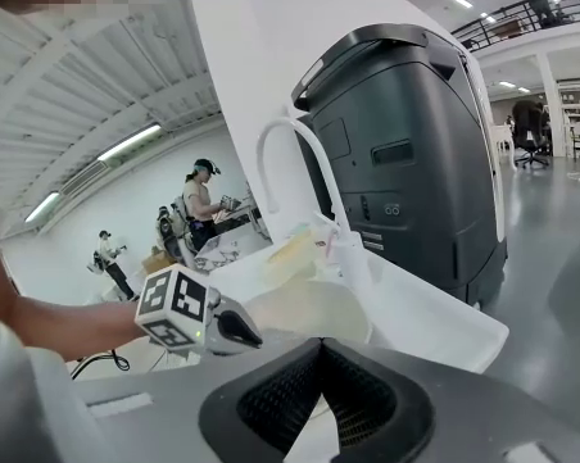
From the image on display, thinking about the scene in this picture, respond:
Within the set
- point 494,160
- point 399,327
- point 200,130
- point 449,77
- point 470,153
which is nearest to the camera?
point 399,327

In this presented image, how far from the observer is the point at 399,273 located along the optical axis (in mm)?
318

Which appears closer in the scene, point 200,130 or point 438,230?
point 438,230

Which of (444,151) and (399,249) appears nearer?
(444,151)

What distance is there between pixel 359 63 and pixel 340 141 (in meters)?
0.249

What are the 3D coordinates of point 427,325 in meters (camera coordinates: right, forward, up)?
(0.193, 0.215, -0.135)

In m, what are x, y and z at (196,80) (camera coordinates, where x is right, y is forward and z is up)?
(-1.424, 2.382, 2.181)

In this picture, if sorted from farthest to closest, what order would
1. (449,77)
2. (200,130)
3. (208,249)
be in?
(200,130)
(208,249)
(449,77)

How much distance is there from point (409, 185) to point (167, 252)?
4.094 m

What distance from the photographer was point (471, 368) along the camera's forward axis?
0.405ft

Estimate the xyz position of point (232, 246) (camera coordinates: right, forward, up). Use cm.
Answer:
(-33.3, 112.7, -8.8)

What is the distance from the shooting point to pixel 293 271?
0.570 m

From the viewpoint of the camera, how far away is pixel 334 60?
0.415 m

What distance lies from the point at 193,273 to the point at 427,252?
56.4 cm

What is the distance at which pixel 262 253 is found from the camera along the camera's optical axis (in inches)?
30.16

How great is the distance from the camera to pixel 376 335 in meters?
0.245

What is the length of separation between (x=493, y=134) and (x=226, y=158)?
402.7cm

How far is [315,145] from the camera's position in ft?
0.924

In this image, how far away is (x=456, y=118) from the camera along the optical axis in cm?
35.1

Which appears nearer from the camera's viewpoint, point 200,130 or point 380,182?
point 380,182

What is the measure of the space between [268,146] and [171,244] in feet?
11.071

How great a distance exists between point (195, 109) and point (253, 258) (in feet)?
11.673

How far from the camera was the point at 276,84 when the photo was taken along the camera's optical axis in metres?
0.694
